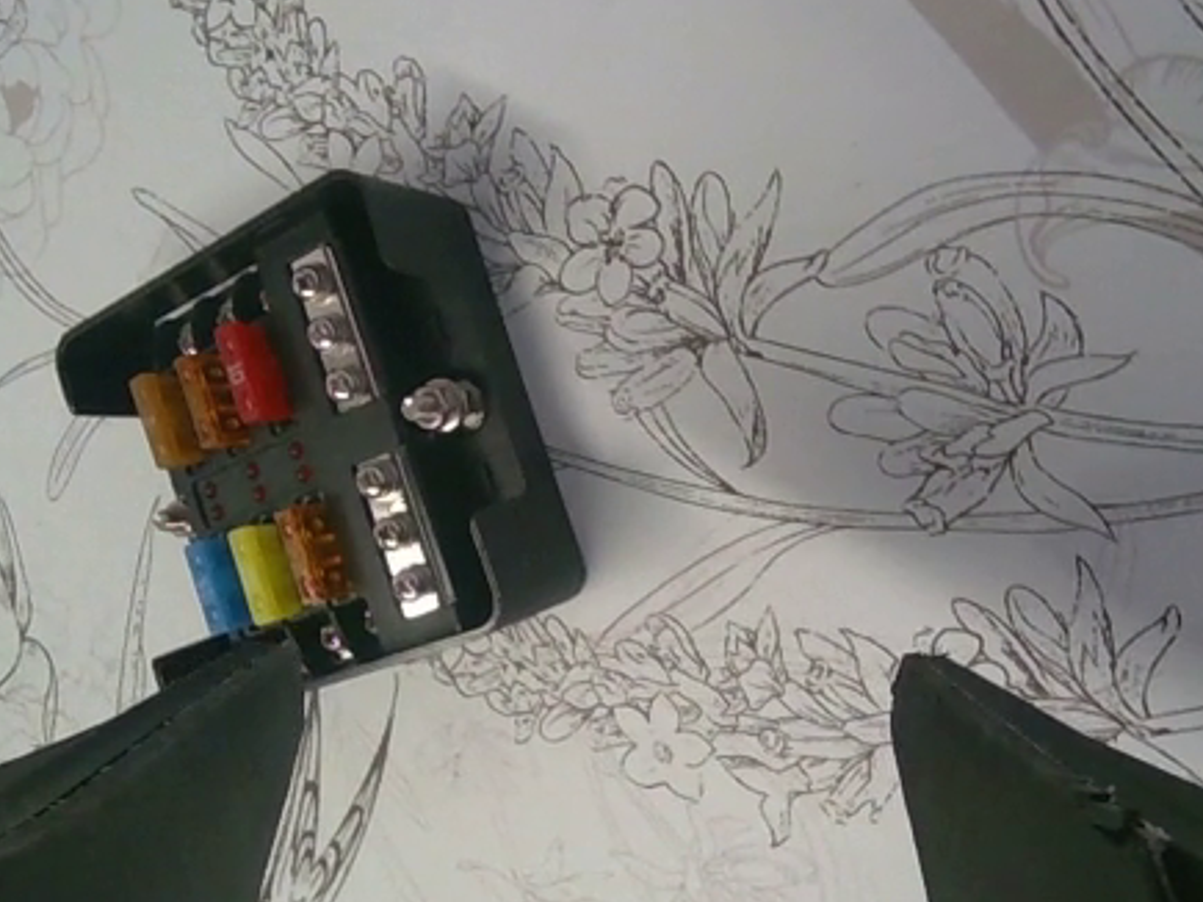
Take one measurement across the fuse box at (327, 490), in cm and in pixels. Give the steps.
Actual size ≈ 8.5 cm
Edge pixels: (241, 228), (384, 662)
Size in the image = sqrt((384 - 241)^2 + (662 - 228)^2) = 457 px
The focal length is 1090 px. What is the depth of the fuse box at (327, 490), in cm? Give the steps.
Distance from the camera = focal length * actual size / size in the image = 1090 * 8.5 / 457 = 20.3 cm
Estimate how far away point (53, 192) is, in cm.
26.5
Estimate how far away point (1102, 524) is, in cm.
17.2
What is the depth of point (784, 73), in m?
0.184
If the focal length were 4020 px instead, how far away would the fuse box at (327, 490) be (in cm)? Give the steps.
Distance from the camera = focal length * actual size / size in the image = 4020 * 8.5 / 457 = 74.8 cm
